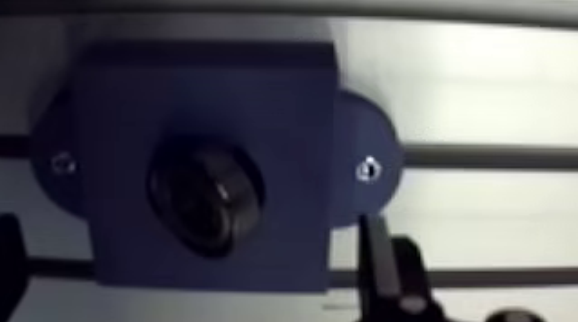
more distant: pixel [234, 299] or pixel [240, 132]:
pixel [234, 299]
distance camera to pixel [499, 306] (metres):
0.25
lens-to-pixel [421, 156] distance (metres):
0.23
depth order pixel [89, 304] vs pixel [332, 71] - farther:
pixel [89, 304]
measured distance pixel [234, 299] to pixel [332, 71] (metres):
0.11
